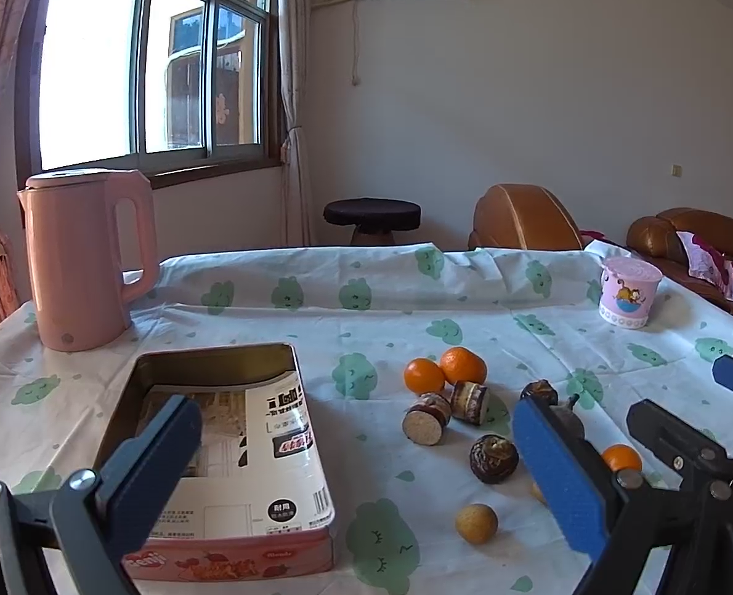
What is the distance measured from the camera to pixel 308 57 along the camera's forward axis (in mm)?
2160

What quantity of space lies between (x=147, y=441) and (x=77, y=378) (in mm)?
352

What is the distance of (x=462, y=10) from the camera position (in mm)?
1993

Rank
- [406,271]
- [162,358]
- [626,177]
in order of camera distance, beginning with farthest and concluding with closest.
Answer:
[626,177], [406,271], [162,358]

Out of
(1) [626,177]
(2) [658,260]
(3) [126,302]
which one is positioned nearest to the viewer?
(3) [126,302]

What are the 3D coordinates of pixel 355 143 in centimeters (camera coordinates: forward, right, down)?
(250.3, -7.6, -109.0)

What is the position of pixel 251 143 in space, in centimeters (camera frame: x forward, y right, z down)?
(217.5, -73.1, -98.3)

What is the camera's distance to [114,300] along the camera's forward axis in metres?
0.40

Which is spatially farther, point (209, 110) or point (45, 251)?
point (209, 110)

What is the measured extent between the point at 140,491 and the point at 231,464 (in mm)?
200

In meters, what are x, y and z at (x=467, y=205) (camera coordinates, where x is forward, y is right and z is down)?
(2.523, 0.713, -0.645)

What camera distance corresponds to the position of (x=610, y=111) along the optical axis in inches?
79.49

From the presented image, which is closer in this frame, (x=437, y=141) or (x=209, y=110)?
(x=209, y=110)

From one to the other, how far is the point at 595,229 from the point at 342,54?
223.2cm

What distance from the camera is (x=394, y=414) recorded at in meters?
0.31

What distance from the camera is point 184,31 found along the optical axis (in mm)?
1350

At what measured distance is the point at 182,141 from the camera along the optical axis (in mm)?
1577

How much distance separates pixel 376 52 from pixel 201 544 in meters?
2.79

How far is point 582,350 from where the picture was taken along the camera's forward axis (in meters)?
0.41

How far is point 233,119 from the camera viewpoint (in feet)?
6.45

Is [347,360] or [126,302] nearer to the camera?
[347,360]

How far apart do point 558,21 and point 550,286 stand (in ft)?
8.44

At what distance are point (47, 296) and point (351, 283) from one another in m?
0.41
